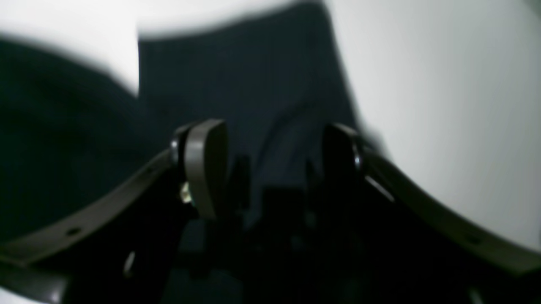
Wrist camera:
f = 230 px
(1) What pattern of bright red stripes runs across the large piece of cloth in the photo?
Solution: The cloth has no bright red stripes; it looks plain and dark.
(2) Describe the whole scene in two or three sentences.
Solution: A robot gripper with two fingers points at a piece of cloth lying on a pale surface. The view is blurry, and soft streaks of light fall across the scene.
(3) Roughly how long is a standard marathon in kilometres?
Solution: About 42 kilometres
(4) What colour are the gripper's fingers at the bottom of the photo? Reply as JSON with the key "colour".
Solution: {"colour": "black"}
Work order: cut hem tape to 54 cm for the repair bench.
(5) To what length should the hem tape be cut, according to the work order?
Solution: The hem tape should be cut to 54 cm.
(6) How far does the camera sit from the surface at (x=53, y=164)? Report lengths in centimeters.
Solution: 17.9 cm.
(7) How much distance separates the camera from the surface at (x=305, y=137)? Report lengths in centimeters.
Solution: 21.9 cm.
